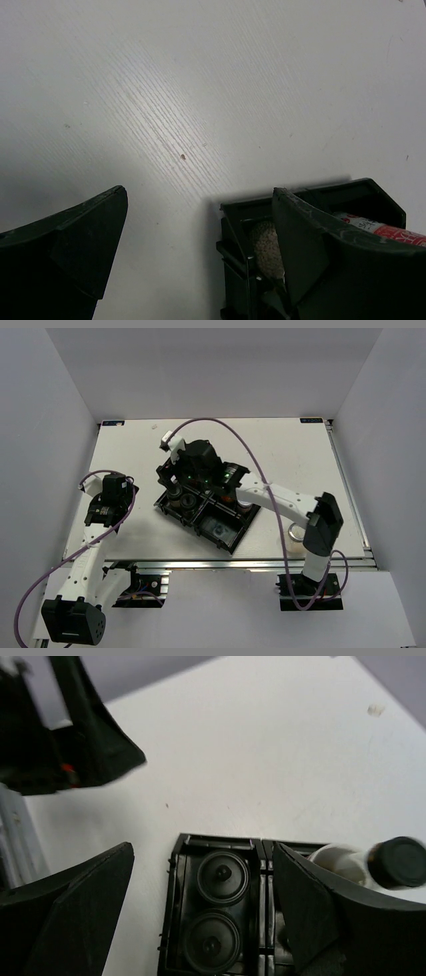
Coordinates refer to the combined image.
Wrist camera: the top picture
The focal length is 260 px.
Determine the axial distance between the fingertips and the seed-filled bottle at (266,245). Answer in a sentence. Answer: The axial distance from the jaws to the seed-filled bottle at (266,245) is 1.2 inches.
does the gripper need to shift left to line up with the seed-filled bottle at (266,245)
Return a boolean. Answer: False
